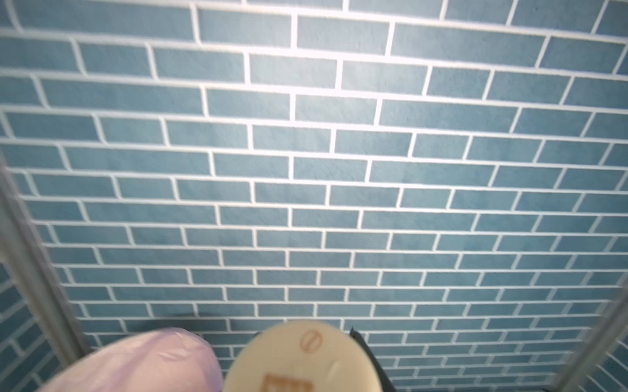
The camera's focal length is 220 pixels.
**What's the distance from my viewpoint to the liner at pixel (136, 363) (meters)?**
0.379 m.

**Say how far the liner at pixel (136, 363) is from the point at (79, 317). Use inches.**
7.5 in.

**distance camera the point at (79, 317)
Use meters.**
0.451 m.

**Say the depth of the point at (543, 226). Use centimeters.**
42.4 cm.

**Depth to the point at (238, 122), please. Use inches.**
12.8 in.

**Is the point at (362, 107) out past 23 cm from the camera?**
Yes.

